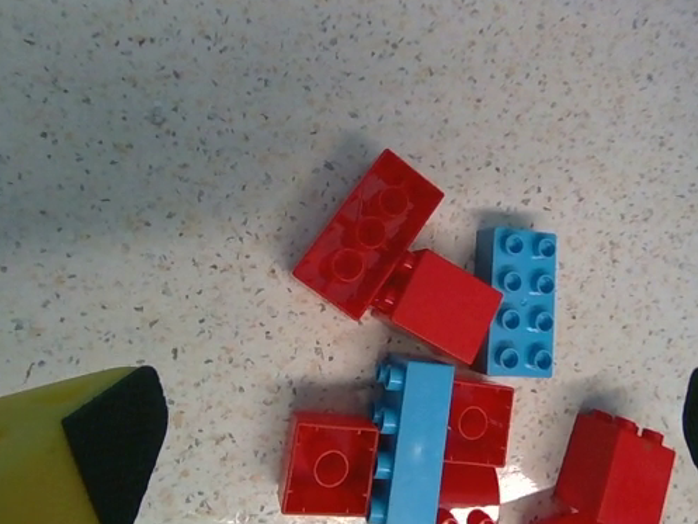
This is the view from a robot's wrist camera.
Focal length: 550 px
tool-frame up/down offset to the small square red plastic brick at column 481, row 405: down 10.3 centimeters
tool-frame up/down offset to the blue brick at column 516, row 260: down 6.1 centimeters
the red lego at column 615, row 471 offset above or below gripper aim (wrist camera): down 13.2 centimeters
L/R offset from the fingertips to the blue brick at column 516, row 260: right 4.0 centimeters
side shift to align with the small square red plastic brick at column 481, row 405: right 2.3 centimeters
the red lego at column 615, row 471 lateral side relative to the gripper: right
